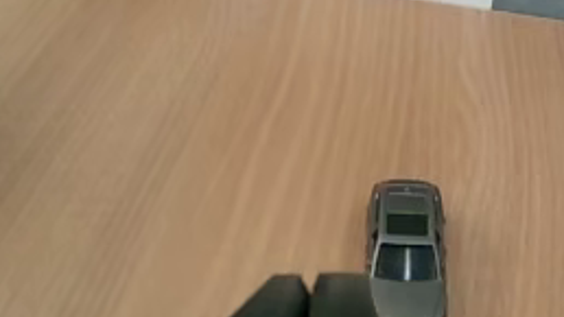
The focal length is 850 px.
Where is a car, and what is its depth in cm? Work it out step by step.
Location: (403, 256)
Edge pixels: (368, 265), (444, 263)
Size in pixels = sqrt((444 - 368)^2 + (265 - 263)^2) = 76 px
True size: about 2.4 cm
Distance from the camera = focal length * true size / size in pixels = 850 * 2.4 / 76 = 26.8 cm
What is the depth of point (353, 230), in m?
0.305
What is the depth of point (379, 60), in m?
0.397
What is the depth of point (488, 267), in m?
0.299
